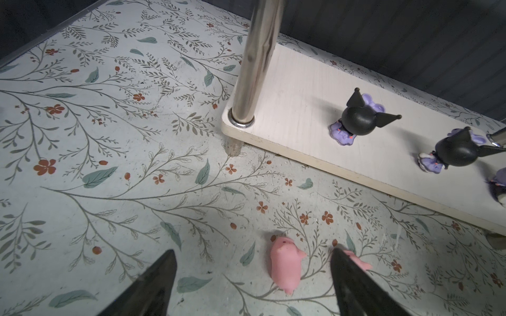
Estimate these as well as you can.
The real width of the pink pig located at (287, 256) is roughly 3 centimeters.
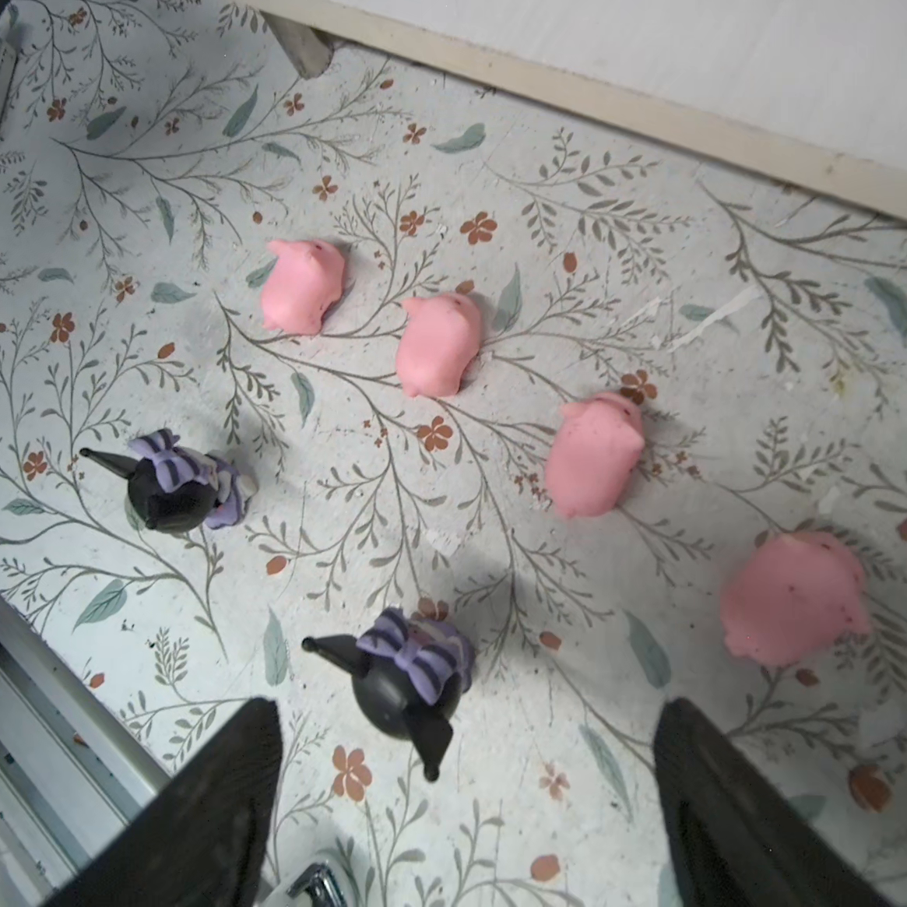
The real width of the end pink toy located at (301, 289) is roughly 3 centimeters.
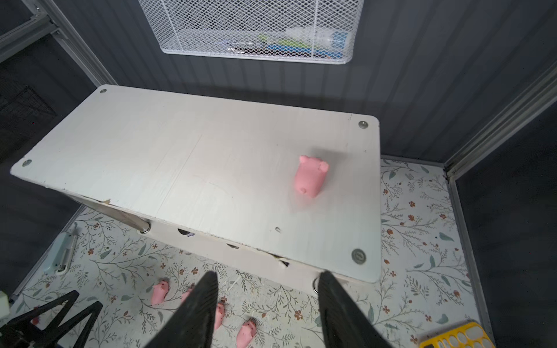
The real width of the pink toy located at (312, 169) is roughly 3 centimeters.
